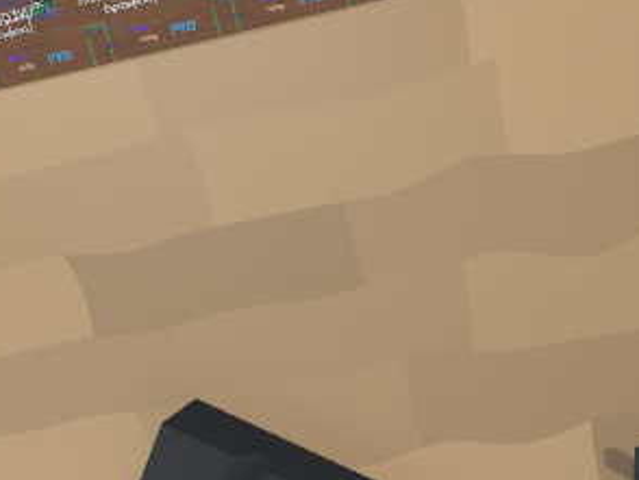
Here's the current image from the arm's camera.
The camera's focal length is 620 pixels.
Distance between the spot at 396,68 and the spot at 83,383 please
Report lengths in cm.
around 25 cm
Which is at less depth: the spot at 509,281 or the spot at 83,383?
the spot at 509,281
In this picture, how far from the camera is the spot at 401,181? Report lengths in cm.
around 33 cm
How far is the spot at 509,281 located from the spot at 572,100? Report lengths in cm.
around 10 cm
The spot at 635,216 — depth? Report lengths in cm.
around 30 cm
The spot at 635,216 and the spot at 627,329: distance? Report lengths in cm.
around 6 cm
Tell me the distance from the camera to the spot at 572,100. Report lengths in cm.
around 30 cm
